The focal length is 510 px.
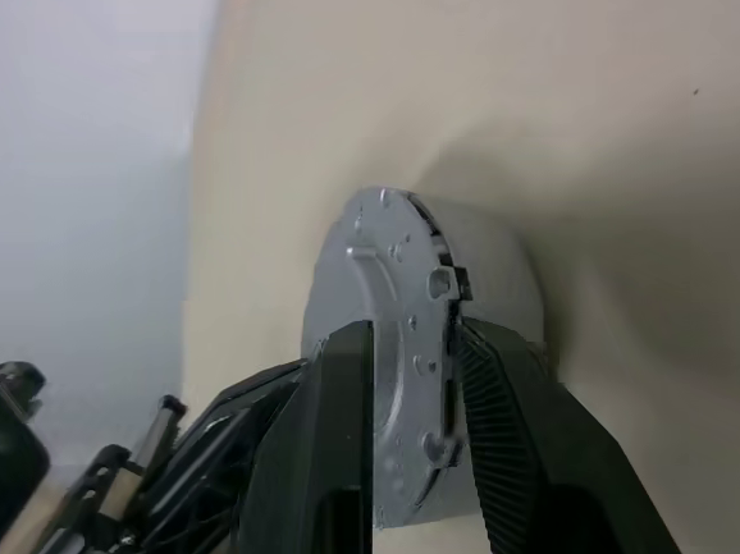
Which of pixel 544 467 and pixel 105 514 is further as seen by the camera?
pixel 105 514

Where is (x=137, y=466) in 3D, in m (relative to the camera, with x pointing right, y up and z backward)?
(-0.078, -0.063, -0.165)

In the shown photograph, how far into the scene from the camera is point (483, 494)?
0.261ft

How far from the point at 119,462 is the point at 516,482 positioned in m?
0.143

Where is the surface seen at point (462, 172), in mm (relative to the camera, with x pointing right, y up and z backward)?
(28, 32, -155)

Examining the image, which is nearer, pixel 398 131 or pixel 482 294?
pixel 482 294

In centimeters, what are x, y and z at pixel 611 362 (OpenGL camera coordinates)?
(4.9, -1.8, -10.4)

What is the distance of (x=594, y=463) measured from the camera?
0.062 metres

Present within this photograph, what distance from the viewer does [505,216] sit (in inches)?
5.39

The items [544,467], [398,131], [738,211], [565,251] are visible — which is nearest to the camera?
[544,467]

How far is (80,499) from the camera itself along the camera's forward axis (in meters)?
0.147

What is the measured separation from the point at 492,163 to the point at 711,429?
0.083m

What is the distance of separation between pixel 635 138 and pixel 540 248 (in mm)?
32

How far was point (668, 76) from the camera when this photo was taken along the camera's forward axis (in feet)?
0.323

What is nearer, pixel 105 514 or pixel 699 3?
pixel 699 3

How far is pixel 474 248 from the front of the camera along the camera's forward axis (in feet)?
0.367

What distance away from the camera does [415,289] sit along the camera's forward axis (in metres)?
0.111

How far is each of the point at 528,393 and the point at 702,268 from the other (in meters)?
0.046

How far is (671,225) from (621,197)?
0.041 feet

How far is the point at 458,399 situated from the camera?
99mm

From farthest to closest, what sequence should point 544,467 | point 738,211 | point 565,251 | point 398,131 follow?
point 398,131, point 565,251, point 738,211, point 544,467

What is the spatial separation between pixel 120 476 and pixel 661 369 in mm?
153

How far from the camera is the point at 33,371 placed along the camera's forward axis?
19.5 cm
